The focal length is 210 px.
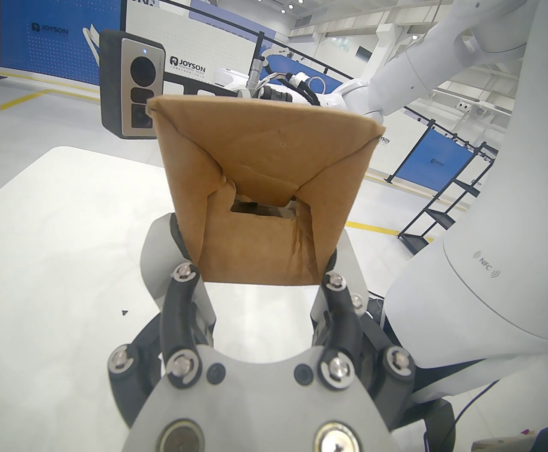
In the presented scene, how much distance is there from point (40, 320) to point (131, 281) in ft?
0.369

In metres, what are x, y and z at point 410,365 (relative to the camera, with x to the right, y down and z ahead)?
(0.052, 0.048, 0.068)

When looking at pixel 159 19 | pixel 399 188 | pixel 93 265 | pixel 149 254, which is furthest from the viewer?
pixel 399 188

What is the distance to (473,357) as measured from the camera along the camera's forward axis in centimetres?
26.6

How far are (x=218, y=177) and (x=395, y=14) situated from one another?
670.2 centimetres

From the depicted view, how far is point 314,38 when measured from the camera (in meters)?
4.692

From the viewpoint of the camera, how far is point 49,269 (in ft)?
0.910

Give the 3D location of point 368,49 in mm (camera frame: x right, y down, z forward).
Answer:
(2549, -4287, 4583)

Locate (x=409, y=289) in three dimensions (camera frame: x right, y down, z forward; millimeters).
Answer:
(272, 109, 368)

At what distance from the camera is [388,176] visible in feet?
11.901

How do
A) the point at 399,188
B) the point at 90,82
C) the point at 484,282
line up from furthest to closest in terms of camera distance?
the point at 399,188 > the point at 90,82 > the point at 484,282

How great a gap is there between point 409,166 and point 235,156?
447.6cm

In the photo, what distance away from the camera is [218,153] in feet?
0.282

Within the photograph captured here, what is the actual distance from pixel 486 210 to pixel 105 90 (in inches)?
16.94

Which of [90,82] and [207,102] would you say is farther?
[90,82]

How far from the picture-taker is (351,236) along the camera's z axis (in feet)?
6.148

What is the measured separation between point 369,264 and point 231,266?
179.4cm

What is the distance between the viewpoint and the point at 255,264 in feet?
0.350

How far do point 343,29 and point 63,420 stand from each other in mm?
6980

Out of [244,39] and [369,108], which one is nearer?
[369,108]

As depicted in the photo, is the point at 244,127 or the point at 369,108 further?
the point at 369,108

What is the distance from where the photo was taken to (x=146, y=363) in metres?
0.073

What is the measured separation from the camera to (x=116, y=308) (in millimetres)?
277
